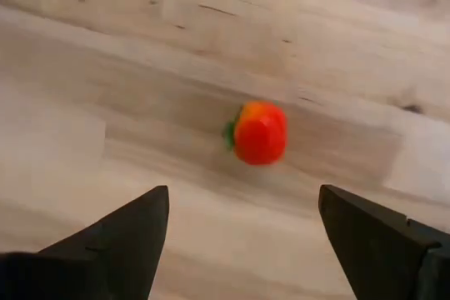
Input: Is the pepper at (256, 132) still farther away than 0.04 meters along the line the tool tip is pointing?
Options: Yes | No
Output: No
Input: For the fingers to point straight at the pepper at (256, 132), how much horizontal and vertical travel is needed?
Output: 0.005 meters to the right, 0.019 meters up
